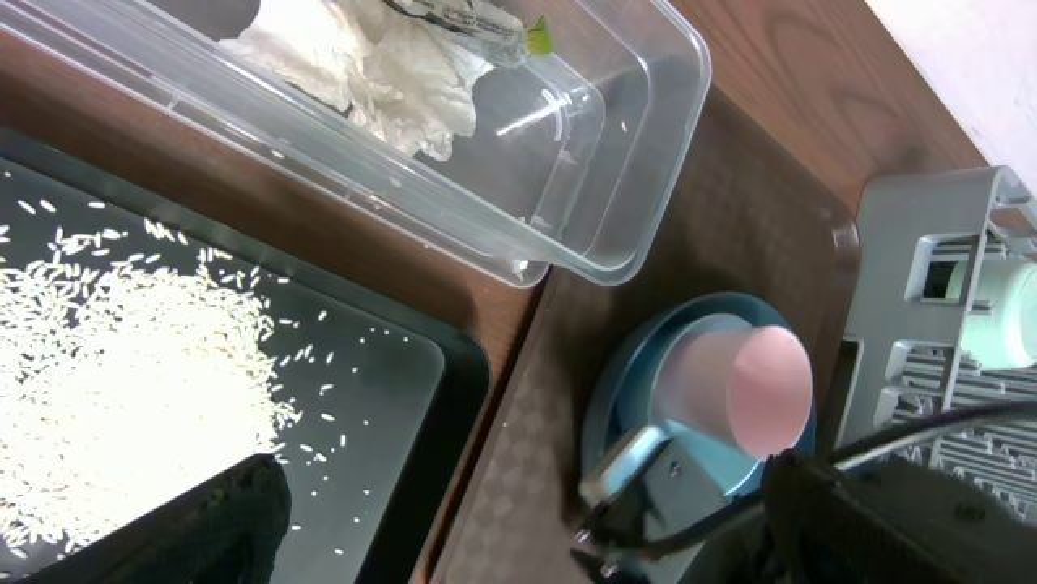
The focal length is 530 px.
**Question:** If y grows downward from the top of the photo, does the white tissue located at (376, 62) have a bigger y than the pink cup?
**Answer:** no

**Question:** After rotating the image a quarter turn to the left, would the pink cup sit below or above the white tissue?
**Answer:** above

